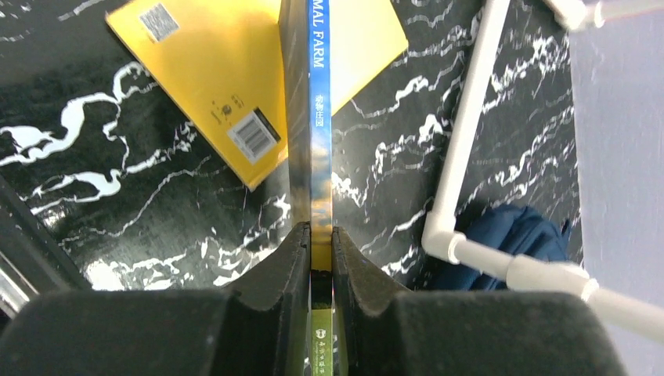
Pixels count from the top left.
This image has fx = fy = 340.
Input: From the camera's point of view, how much farther is pixel (x=164, y=117) than the Animal Farm paperback at (x=319, y=117)?
Output: 112 mm.
Input: From the camera's point of view, how much farther is pixel (x=341, y=108) than the yellow book at (x=228, y=70)?
Output: 73 mm.
Input: From the camera's point of view, how much farther is pixel (x=383, y=41) than pixel (x=182, y=92)?
Output: 84 mm.
Input: From the camera's point of view, how much farther is pixel (x=615, y=150) than pixel (x=71, y=53)?
Output: 359 mm.
Input: I need to know if pixel (x=416, y=252) is closer than 200 mm to the camera. Write 1 for yes and 0 for no.
Output: 0
Input: Work out how far the yellow book at (x=228, y=70) is from the Animal Farm paperback at (x=319, y=117).
Output: 152 mm.
